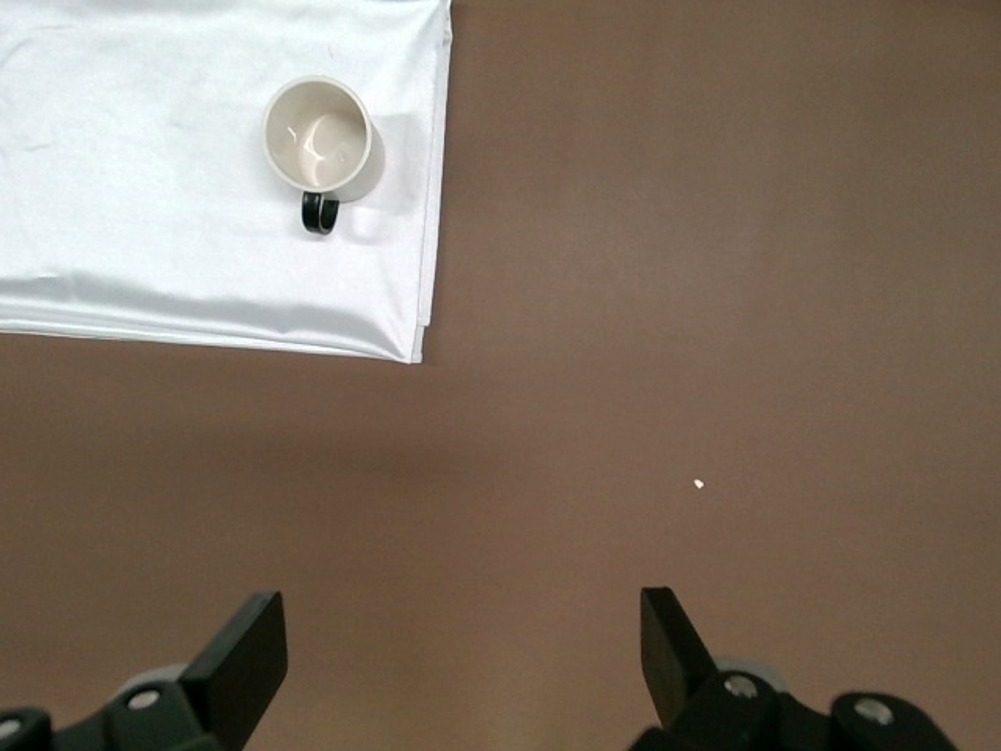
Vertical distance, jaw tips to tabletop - 45.9 cm
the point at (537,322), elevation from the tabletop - 0.0 cm
